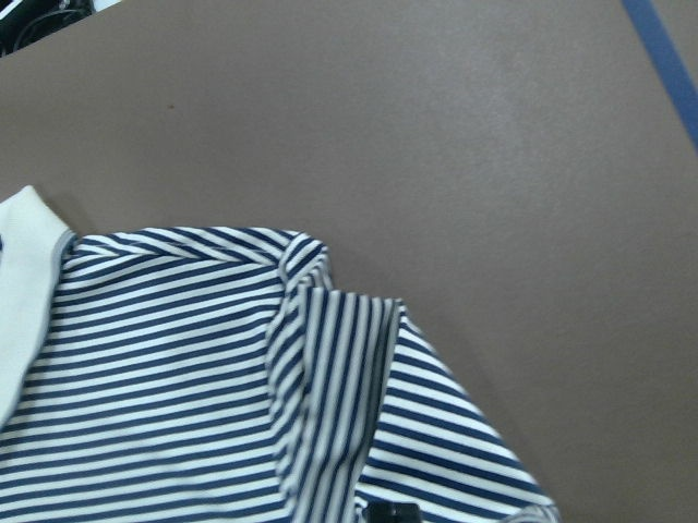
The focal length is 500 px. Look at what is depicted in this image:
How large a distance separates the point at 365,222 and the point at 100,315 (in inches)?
5.33

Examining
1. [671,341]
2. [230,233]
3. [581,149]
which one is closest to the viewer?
[671,341]

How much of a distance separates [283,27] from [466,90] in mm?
100

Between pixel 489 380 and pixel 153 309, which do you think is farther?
pixel 153 309

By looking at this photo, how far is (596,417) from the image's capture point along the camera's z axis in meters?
0.183

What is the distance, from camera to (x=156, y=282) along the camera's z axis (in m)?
0.236

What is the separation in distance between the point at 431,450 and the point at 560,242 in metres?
0.095

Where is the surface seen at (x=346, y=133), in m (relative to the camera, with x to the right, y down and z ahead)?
(-0.002, -0.058, 0.233)

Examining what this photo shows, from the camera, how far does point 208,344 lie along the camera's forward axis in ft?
0.737

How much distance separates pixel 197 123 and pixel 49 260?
98mm

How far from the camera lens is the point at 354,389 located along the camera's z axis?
19.6cm

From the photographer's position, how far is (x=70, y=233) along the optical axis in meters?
0.249

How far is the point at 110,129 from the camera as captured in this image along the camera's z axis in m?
0.267

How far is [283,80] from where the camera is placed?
0.247m

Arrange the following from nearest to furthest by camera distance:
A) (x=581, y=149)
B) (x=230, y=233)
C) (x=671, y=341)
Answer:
1. (x=671, y=341)
2. (x=581, y=149)
3. (x=230, y=233)

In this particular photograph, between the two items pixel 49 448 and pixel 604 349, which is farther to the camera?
pixel 49 448

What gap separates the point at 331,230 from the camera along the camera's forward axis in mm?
225

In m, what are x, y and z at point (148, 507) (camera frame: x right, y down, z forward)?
(-0.085, 0.105, 0.213)

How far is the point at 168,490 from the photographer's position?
0.213 metres

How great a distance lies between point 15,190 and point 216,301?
142mm

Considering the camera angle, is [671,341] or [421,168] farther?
[421,168]

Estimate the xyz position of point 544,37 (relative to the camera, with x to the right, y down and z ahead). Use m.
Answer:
(0.084, -0.097, 0.219)

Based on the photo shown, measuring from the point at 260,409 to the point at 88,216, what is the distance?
0.138m
